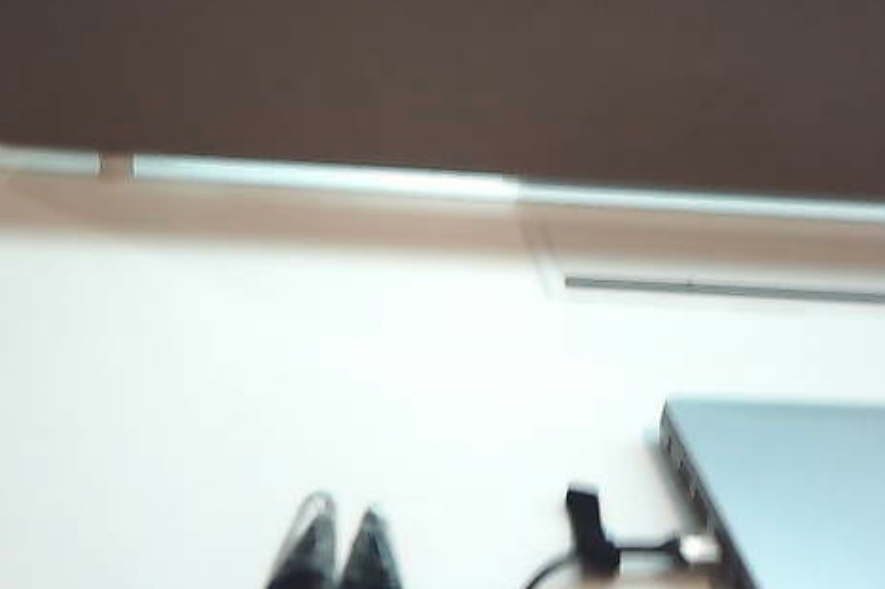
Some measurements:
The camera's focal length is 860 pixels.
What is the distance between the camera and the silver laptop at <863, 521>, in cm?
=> 34.0
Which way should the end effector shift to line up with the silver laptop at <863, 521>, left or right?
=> right
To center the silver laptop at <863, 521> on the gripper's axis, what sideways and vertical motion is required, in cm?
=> 17.9 right; 19.6 down
